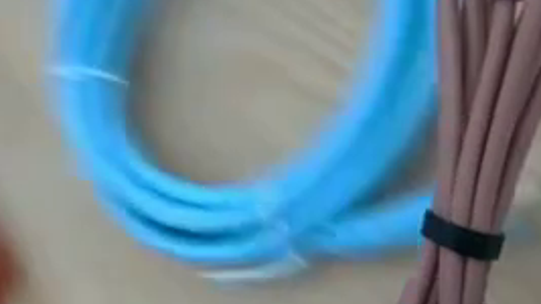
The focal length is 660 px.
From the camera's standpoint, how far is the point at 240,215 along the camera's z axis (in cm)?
17.6

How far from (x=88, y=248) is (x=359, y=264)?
0.354ft

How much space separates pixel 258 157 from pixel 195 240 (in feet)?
0.102

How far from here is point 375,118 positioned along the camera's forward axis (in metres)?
0.158

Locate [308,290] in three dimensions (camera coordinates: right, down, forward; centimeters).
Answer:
(1.1, 3.8, 17.7)

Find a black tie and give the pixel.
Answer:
[460,236]

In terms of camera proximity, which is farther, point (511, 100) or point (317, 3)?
point (317, 3)

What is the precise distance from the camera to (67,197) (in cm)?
24.8

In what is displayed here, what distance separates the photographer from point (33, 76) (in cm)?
27.8

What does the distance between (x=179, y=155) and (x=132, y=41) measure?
0.050 meters

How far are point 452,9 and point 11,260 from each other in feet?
0.681

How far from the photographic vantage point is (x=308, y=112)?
0.629 feet

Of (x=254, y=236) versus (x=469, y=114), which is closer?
(x=469, y=114)

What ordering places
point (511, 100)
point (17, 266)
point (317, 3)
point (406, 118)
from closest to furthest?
point (511, 100)
point (406, 118)
point (317, 3)
point (17, 266)

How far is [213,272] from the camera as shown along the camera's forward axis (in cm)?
19.6

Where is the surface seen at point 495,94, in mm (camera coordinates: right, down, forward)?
(33, -9, 93)

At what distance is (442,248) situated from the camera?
0.317 feet

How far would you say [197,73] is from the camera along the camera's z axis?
223 millimetres
